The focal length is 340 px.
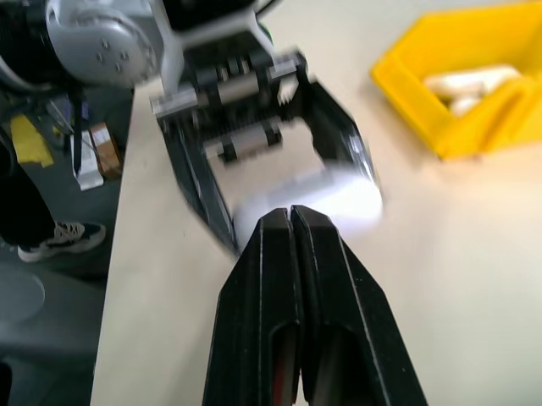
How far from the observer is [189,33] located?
6.19 inches

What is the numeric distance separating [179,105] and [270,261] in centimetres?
9.9

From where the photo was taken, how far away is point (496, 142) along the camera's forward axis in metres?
0.28

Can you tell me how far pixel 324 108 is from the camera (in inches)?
5.96

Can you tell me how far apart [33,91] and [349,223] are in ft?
0.84

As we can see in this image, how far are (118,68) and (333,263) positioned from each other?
0.22 meters

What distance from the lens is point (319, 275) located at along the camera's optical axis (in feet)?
0.21

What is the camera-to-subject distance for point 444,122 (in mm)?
261

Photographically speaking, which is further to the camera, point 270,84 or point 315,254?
point 270,84

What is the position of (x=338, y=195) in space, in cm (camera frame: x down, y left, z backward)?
(-0.2, -2.6, -12.4)

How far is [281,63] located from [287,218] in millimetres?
95

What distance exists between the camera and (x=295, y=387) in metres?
0.06

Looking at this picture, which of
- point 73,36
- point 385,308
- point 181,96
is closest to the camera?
point 385,308

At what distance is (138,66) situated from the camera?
0.22m

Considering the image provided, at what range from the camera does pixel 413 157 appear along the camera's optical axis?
286 millimetres

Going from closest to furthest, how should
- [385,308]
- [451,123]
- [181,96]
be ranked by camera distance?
[385,308] → [181,96] → [451,123]

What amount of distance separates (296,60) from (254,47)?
2.0 cm

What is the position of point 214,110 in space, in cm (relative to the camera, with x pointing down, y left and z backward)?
(-4.1, 2.4, -15.3)

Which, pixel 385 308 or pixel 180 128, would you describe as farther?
pixel 180 128

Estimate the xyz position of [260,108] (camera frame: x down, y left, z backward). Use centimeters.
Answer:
(-4.5, 0.3, -16.5)

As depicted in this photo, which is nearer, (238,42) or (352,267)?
(352,267)

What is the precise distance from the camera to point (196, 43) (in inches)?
6.15
